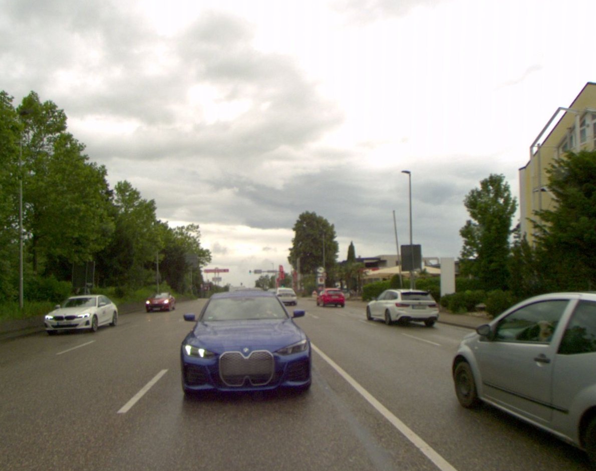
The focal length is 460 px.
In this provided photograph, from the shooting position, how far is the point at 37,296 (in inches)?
754

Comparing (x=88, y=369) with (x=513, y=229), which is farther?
(x=513, y=229)

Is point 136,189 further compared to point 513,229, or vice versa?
point 513,229

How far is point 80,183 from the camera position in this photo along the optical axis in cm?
2211

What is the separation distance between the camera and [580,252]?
49.5 ft

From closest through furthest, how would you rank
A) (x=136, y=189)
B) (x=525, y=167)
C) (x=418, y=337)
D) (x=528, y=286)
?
(x=418, y=337) → (x=528, y=286) → (x=525, y=167) → (x=136, y=189)

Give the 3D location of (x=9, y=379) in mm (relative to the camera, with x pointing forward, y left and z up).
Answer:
(8208, 5745, -2837)

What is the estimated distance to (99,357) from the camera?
10.8 m

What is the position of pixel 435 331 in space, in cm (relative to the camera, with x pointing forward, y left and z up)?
(1689, -488, -355)

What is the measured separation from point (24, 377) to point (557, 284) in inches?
635

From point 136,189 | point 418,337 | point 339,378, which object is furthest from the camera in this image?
point 136,189

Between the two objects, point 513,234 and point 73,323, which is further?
point 513,234

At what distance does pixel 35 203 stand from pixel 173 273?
44017mm

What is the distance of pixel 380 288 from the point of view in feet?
138

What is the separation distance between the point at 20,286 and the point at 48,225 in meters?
5.74

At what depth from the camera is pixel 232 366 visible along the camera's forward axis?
5583 mm

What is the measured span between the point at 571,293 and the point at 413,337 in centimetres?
528

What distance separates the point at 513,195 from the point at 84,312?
128 feet

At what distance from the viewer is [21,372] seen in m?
8.91

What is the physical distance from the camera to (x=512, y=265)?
17.5 meters

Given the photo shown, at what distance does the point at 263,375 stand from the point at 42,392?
4121mm

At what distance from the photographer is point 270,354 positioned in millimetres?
5823

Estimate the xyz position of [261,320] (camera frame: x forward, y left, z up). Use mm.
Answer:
(8121, 708, -1556)
